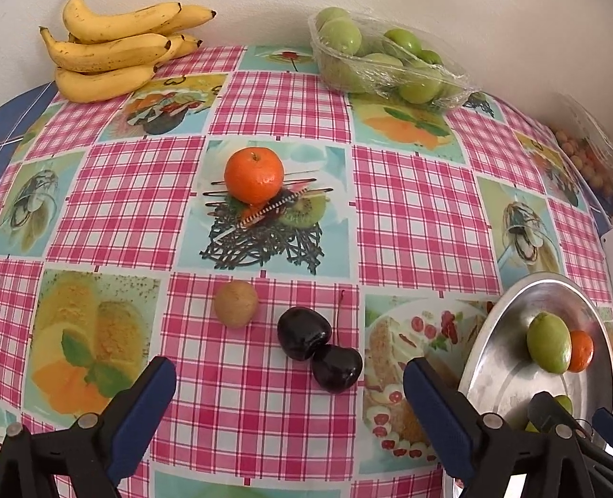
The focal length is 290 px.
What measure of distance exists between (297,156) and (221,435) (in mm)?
206

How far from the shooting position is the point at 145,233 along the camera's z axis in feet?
0.615

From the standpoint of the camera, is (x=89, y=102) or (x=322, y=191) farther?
(x=89, y=102)

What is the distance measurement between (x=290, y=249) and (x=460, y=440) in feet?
0.501

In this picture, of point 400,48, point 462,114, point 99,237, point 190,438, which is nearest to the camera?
point 190,438

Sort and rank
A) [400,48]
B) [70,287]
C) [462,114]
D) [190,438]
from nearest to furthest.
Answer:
[190,438] → [70,287] → [400,48] → [462,114]

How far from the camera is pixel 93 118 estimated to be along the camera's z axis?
24.4 cm

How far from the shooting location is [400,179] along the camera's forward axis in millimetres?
230

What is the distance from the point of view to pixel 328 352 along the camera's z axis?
15.0 centimetres

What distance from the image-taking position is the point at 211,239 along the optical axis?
191 mm

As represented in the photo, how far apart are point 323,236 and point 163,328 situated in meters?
0.122

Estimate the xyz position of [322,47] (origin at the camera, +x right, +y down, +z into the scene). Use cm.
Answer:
(1.8, -19.3, 22.9)

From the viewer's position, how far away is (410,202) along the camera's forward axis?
220mm

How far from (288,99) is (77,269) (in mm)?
243

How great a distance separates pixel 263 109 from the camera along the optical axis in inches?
9.91

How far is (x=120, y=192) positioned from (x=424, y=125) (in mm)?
293

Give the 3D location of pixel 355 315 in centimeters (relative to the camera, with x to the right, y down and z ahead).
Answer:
(3.1, 4.1, 17.7)

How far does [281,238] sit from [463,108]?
1.017 feet

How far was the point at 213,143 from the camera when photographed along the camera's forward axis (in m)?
0.228

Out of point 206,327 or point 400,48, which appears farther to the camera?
point 400,48

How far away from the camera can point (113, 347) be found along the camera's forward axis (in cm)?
15.0

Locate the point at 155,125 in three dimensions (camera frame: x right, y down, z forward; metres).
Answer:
(-0.141, -0.123, 0.235)

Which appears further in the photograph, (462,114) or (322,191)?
(462,114)
